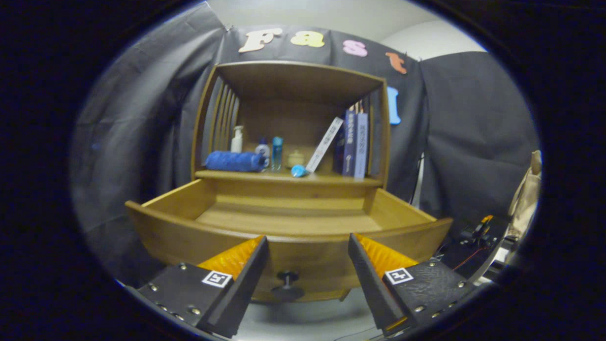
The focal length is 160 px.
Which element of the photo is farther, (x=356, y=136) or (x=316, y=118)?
(x=316, y=118)

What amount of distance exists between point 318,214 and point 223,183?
31.0cm

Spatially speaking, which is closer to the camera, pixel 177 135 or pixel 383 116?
pixel 383 116

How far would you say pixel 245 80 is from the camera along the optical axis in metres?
0.479

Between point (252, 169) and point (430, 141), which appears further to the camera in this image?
point (430, 141)

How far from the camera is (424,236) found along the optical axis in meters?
0.161

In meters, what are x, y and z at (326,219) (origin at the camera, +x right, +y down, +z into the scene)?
(0.062, 0.154, 0.418)

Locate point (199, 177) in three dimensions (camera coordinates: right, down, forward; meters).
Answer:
(-0.288, 0.020, 0.380)

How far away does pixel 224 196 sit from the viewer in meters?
0.466

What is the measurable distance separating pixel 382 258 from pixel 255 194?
43.4 centimetres

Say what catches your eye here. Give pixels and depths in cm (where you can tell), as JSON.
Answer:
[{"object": "dark round knob", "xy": [287, 283]}, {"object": "drawer", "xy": [286, 222], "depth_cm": 39.1}, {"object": "countertop", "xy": [286, 178], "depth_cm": 40.1}, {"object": "rolled blue towel", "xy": [234, 161], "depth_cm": 42.7}]

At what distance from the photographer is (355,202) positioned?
1.652 ft

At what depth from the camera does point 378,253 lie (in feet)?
0.318

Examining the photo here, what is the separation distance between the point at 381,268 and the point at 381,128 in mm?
467

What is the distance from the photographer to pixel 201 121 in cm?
36.8

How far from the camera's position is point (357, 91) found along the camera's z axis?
533 millimetres

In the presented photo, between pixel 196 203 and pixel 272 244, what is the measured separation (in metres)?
0.316

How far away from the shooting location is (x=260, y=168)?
477 mm
